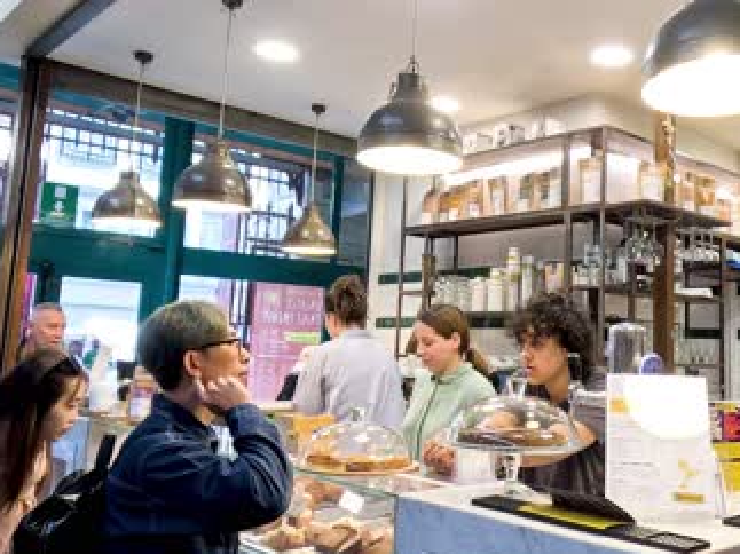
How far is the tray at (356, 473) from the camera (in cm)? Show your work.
Endpoints: (296, 470), (416, 470)
Real size ≈ 31.0 cm
Apparent size = 416 − 296 = 120 px
Focal length ≈ 730 px
Distance = focal length × real size ÷ apparent size = 730 × 31.0 ÷ 120 = 188.6 cm
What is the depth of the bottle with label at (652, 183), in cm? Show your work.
Endpoints: (651, 161), (651, 199)
Real size ≈ 23.8 cm
Apparent size = 199 − 161 = 38 px
Distance = focal length × real size ÷ apparent size = 730 × 23.8 ÷ 38 = 457.2 cm
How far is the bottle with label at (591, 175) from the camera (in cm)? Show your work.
Endpoints: (590, 156), (591, 203)
Real size ≈ 30.5 cm
Apparent size = √((591 − 590)² + (203 − 156)²) = 47 px
Distance = focal length × real size ÷ apparent size = 730 × 30.5 ÷ 47 = 473.7 cm
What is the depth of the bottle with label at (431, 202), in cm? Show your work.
Endpoints: (434, 176), (429, 223)
Real size ≈ 37.1 cm
Apparent size = √((434 − 429)² + (223 − 176)²) = 47 px
Distance = focal length × real size ÷ apparent size = 730 × 37.1 ÷ 47 = 576.2 cm
